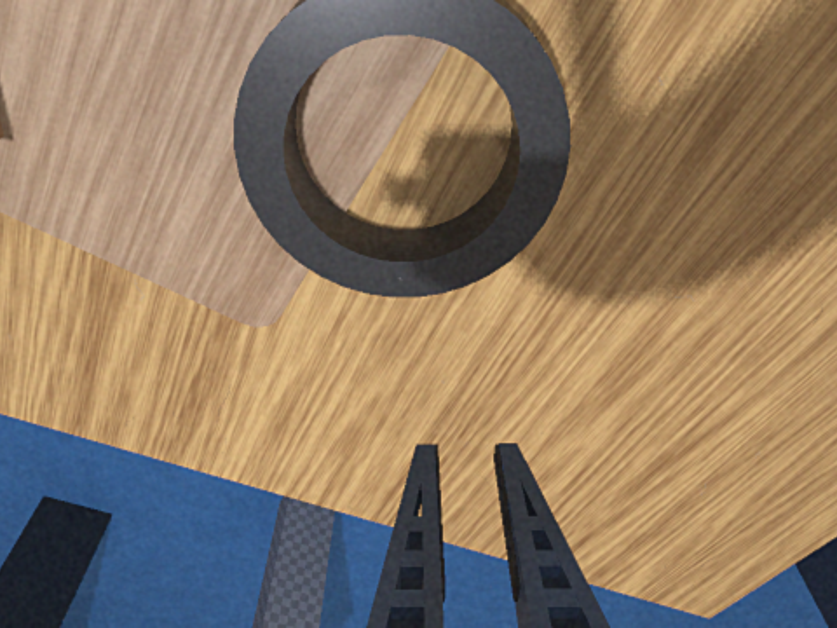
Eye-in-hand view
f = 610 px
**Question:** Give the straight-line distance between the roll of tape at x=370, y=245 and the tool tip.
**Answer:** 125 mm

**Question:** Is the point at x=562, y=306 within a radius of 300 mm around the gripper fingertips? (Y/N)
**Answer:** Y

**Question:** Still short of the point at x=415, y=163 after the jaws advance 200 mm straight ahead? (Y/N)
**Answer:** N

